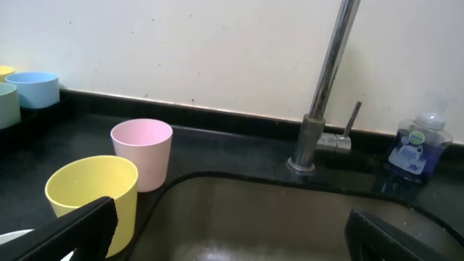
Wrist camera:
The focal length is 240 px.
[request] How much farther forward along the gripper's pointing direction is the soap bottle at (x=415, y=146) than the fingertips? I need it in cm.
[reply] 23.0 centimeters
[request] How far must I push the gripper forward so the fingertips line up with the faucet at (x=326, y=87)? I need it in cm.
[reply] 23.6 centimeters
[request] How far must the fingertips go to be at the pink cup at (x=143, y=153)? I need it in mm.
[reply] 189 millimeters
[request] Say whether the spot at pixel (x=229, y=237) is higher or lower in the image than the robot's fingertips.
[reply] lower
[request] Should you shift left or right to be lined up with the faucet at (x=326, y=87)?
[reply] right
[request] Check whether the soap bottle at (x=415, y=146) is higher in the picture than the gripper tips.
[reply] yes
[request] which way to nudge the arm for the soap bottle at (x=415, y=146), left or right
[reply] right
